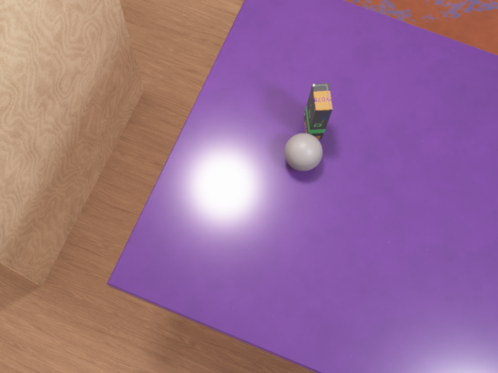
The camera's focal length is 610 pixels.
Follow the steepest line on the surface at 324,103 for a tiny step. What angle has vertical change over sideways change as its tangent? About 0°
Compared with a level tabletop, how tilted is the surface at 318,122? About 90°
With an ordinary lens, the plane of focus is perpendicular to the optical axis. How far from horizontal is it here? About 19°
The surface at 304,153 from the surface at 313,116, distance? About 5.4 centimetres
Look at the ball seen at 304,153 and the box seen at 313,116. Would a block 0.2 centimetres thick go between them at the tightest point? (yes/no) Yes
